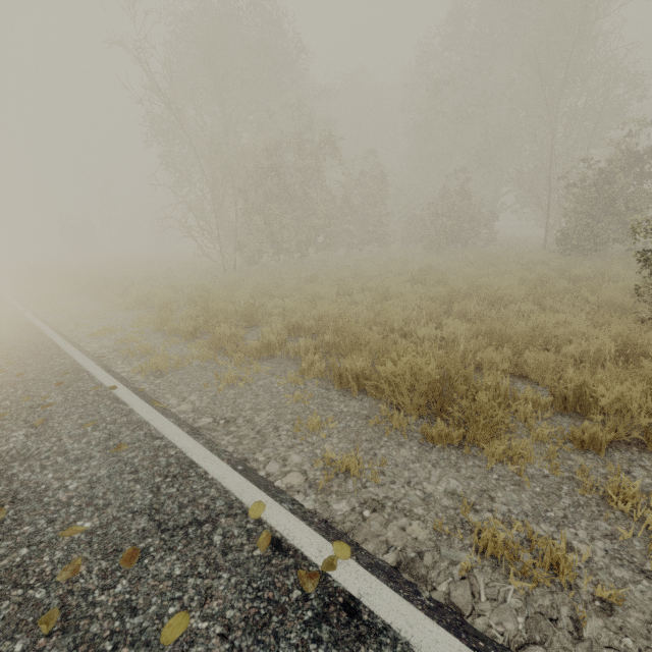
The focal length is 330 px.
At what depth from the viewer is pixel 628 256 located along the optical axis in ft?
40.7

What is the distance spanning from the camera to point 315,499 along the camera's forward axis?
257cm

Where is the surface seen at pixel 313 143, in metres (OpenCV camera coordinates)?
(-0.60, -8.68, 15.47)

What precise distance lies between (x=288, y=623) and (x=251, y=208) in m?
16.3

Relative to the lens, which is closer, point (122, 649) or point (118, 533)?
point (122, 649)

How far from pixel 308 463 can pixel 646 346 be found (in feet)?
14.1

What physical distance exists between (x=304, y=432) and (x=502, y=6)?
2484cm

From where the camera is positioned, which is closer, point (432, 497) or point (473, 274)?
point (432, 497)

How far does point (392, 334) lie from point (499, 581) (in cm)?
415

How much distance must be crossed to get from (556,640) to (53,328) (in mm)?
10073

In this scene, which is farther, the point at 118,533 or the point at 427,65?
the point at 427,65

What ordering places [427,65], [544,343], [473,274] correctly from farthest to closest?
[427,65]
[473,274]
[544,343]

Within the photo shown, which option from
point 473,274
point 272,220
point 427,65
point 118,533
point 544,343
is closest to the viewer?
point 118,533

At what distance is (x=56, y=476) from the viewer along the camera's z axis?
2738 mm

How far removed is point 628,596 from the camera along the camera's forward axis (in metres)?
1.84

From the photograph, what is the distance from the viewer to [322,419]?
12.2 ft

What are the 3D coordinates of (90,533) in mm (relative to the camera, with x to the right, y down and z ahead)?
(-1583, 1391, 2188)

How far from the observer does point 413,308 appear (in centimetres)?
785

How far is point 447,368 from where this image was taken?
3453mm

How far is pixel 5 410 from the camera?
3.88 meters

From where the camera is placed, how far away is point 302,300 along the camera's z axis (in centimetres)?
859

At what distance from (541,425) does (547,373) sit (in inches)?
49.6
